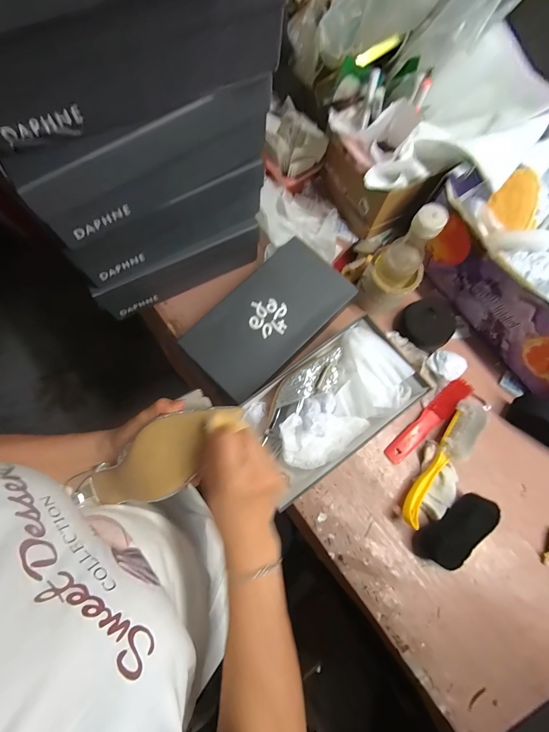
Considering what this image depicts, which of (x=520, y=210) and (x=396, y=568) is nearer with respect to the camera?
(x=396, y=568)

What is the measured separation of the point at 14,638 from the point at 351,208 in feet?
2.447

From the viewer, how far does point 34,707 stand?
0.415 feet

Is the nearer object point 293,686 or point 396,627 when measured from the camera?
point 293,686

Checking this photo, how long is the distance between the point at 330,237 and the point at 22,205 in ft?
4.058

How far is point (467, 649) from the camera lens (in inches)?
17.24

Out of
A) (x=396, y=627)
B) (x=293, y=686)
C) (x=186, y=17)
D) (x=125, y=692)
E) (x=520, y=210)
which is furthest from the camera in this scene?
(x=520, y=210)

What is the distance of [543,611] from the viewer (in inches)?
18.08

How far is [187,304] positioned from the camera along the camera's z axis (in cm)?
57.7

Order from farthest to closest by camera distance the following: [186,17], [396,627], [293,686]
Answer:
[396,627] → [186,17] → [293,686]

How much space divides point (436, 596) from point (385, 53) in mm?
923

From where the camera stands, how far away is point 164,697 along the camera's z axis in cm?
17.1

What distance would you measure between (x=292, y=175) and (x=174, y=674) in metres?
0.719

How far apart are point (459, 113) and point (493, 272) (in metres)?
0.314

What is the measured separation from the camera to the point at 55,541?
200 millimetres

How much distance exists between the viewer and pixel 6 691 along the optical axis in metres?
0.124

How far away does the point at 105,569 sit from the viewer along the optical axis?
0.673 ft

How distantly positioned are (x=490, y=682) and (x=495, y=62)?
0.959m

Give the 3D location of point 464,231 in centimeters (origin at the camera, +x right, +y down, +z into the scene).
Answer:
(28.8, -20.1, 50.6)

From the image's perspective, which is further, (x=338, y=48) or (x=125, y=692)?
(x=338, y=48)

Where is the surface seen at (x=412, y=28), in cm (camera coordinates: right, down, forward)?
(23.1, -56.8, 59.3)

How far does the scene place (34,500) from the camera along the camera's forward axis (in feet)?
0.696

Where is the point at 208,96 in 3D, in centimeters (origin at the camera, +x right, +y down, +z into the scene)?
(-7.2, -28.0, 34.4)
